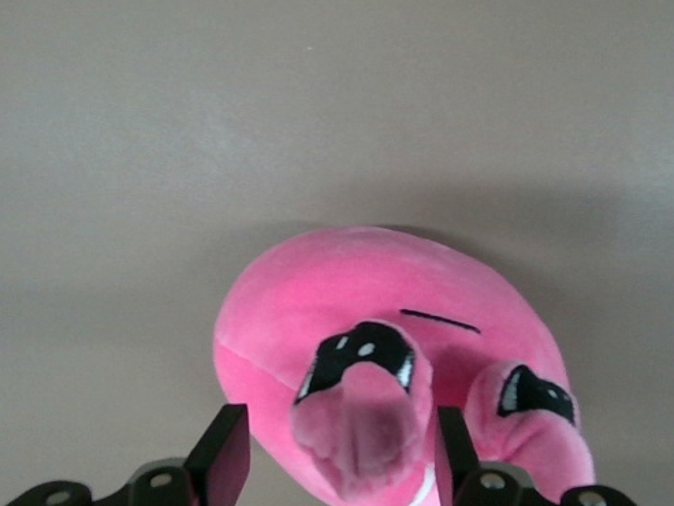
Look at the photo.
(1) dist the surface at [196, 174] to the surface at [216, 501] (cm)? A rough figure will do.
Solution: Roughly 25 cm.
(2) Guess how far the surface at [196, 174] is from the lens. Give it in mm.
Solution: Roughly 342 mm.
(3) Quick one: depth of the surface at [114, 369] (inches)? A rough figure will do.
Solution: Roughly 14 in.
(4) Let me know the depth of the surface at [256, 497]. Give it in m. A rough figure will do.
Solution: Roughly 0.37 m.
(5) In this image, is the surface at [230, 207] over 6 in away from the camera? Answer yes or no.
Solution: Yes.
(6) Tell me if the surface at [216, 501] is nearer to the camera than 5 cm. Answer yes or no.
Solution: No.
